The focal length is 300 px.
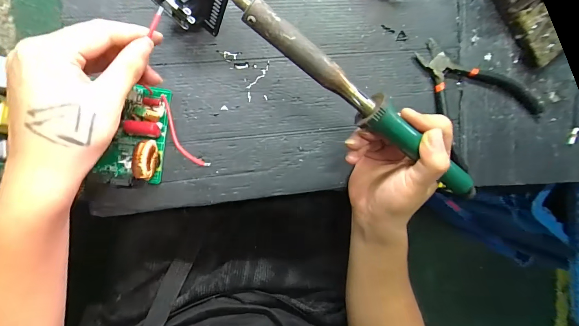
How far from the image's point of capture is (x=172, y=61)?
0.30m

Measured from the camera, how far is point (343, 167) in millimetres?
331

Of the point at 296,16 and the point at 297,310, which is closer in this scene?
the point at 296,16

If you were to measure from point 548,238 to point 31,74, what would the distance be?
2.417 ft

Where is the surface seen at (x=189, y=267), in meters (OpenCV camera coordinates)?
(-0.129, 0.134, 0.385)

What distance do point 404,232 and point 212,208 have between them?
24.8 centimetres

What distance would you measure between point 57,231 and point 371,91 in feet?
1.04

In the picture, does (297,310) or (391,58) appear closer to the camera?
(391,58)

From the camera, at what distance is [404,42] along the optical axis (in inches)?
13.40

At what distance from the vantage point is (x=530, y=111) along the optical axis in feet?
1.20

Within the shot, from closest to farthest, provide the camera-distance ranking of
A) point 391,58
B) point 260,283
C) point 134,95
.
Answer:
point 134,95 < point 391,58 < point 260,283

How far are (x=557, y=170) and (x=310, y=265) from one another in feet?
1.19

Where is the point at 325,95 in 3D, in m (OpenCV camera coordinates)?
(0.040, -0.074, 0.328)

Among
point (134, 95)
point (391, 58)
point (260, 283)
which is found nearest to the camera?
point (134, 95)

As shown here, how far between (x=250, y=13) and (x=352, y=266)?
11.56 inches

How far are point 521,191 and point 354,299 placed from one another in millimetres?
437

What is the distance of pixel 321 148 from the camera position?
0.33 m

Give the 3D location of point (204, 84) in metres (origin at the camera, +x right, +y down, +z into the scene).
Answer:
(-0.088, -0.082, 0.311)

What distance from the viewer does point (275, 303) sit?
1.285ft

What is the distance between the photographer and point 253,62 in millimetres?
318

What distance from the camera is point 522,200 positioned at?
1.850 ft

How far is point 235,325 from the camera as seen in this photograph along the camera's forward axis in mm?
372

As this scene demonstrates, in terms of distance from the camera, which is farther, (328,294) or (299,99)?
(328,294)
